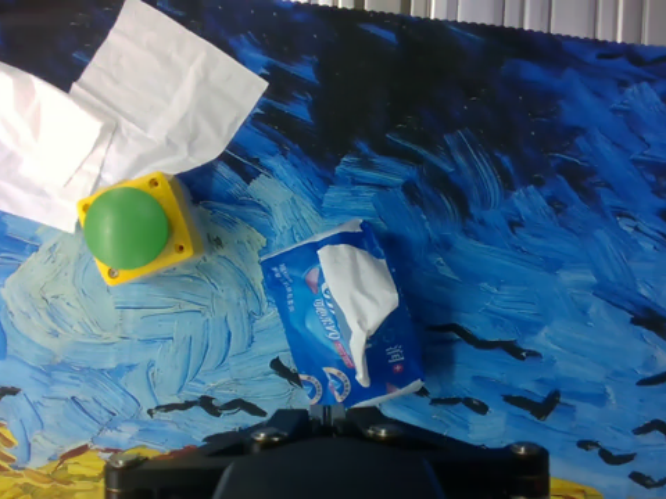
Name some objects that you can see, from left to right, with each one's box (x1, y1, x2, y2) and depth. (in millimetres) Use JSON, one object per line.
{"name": "white tissue", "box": [71, 0, 268, 184], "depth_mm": 537}
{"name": "green push button", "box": [83, 187, 169, 270], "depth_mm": 448}
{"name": "blue tissue pack", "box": [261, 220, 423, 408], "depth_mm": 482}
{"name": "white tissue", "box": [316, 244, 400, 388], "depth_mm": 464}

